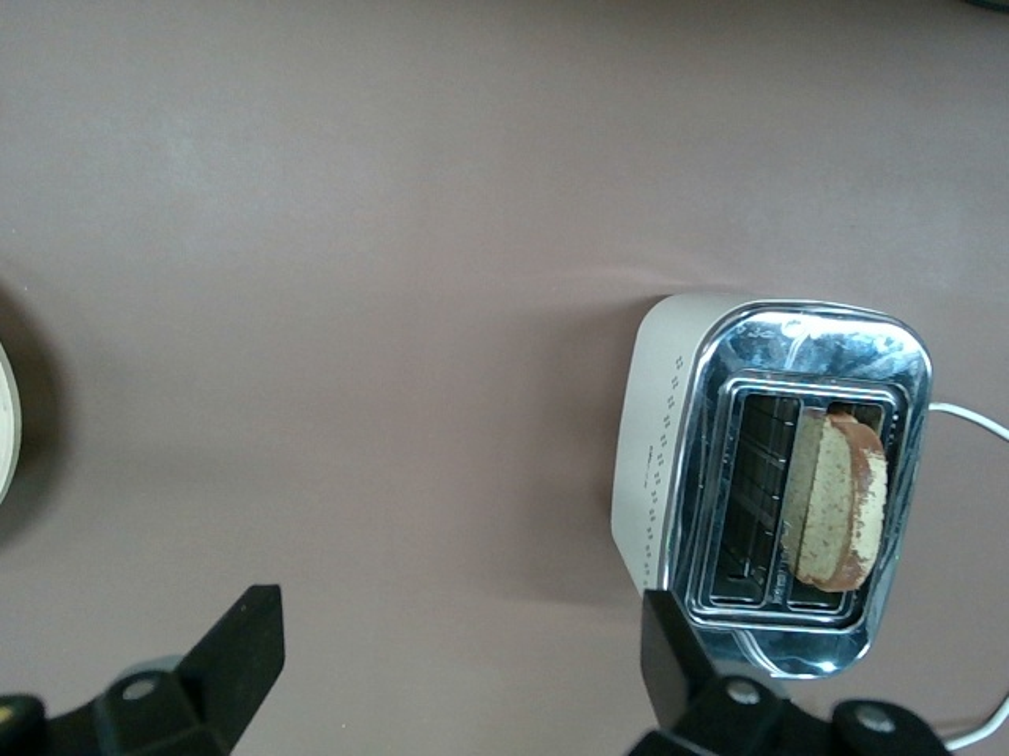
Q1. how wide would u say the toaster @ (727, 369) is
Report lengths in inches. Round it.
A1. 8 inches

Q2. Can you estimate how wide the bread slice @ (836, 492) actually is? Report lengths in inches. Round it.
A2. 2 inches

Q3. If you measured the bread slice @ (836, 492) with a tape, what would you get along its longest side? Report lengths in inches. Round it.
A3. 4 inches

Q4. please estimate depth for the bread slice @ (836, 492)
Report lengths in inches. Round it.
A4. 14 inches

